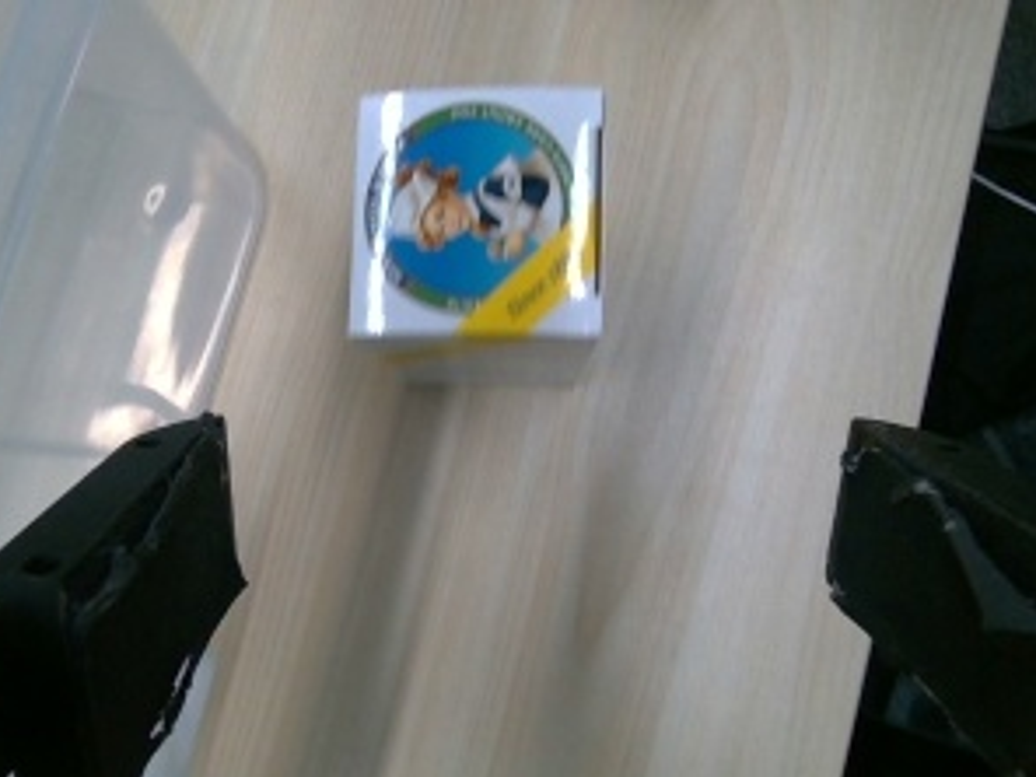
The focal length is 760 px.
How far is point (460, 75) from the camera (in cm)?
20.3
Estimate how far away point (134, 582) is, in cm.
7.3
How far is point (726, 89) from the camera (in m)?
0.20
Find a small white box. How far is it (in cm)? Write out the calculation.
Location: (477, 306)
Endpoints: (355, 236), (600, 236)
Size in the image = 600 - 355 = 245 px
Physical size ≈ 4.3 cm
Depth = focal length × physical size / size in the image = 760 × 4.3 / 245 = 13.3 cm
